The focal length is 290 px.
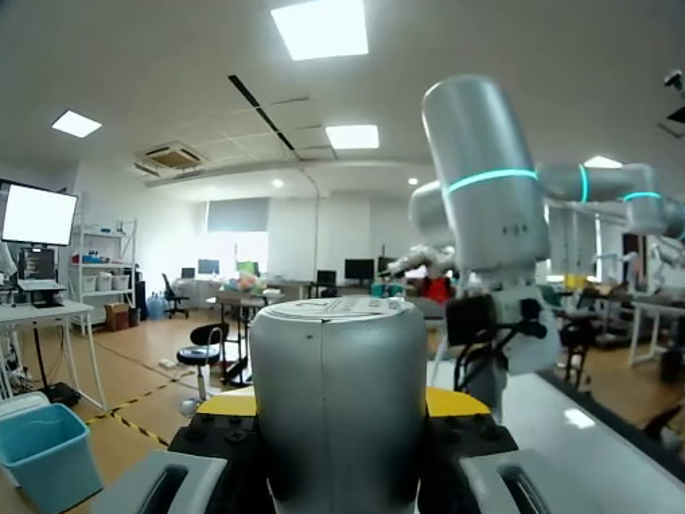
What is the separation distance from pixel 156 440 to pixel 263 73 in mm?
2800

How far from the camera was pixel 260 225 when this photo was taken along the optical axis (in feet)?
16.977

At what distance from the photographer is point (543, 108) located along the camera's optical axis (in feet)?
6.685

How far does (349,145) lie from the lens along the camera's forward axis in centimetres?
353.1

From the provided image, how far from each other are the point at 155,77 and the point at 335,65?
5.225 feet

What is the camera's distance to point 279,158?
4.059 meters

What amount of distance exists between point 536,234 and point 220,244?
5.640m

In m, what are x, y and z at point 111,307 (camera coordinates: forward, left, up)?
(3.119, 3.408, -0.701)

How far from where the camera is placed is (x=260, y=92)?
2292mm

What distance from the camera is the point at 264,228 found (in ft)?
16.940

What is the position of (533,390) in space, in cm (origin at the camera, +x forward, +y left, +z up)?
(46.7, -41.5, -28.8)

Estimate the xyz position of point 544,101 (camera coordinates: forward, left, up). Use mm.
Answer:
(1930, -1928, 1530)

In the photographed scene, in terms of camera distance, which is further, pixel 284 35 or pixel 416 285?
pixel 416 285

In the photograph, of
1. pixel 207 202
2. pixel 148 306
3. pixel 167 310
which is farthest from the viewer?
pixel 207 202

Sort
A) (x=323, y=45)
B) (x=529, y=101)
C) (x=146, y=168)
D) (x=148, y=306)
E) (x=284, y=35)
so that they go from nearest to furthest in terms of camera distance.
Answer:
(x=284, y=35)
(x=323, y=45)
(x=529, y=101)
(x=146, y=168)
(x=148, y=306)

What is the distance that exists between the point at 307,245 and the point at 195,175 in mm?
2367

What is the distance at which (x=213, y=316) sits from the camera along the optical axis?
470.2cm

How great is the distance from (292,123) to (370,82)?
112.2cm

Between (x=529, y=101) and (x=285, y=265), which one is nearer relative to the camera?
(x=529, y=101)

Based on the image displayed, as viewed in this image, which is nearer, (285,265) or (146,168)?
(146,168)

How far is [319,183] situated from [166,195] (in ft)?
10.202

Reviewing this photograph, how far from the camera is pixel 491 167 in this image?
8.06 inches

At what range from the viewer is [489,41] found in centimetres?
140.9
